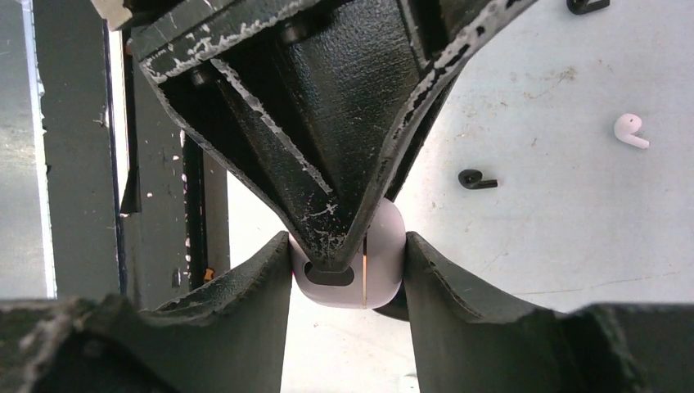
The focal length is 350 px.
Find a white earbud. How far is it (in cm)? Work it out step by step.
Pixel: (628, 126)
Opposite edges: (629, 143), (638, 117)
Apparent size = sqrt((638 - 629)^2 + (143 - 117)^2) = 28 px
Actual size: about 2.0 cm
Depth = focal length * actual size / apparent size = 350 * 2.0 / 28 = 25.0 cm
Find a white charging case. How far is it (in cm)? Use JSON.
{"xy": [333, 290], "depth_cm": 13.7}
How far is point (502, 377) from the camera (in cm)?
5.6
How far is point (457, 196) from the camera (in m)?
0.28
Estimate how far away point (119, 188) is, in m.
0.29
